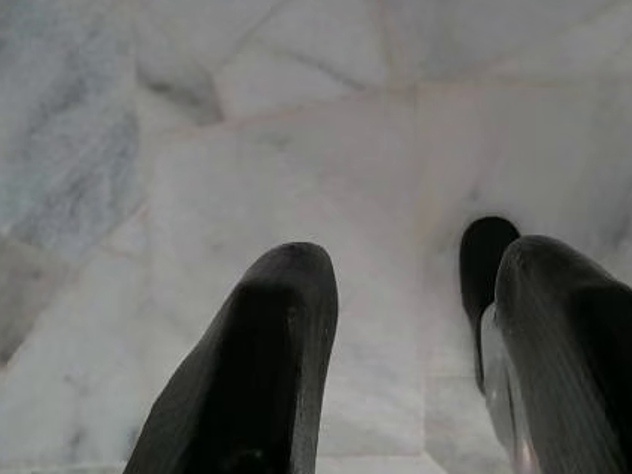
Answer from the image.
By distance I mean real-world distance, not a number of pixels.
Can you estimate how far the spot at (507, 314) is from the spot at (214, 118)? About 0.659m.
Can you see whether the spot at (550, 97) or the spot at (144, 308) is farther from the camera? The spot at (144, 308).
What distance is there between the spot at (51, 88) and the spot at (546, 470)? About 0.801m.
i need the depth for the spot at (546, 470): About 0.079m.
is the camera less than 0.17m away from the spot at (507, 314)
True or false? True.
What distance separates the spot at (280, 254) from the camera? About 0.091m.
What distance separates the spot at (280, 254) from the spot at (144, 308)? About 0.688m.
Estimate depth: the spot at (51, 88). About 0.766m.
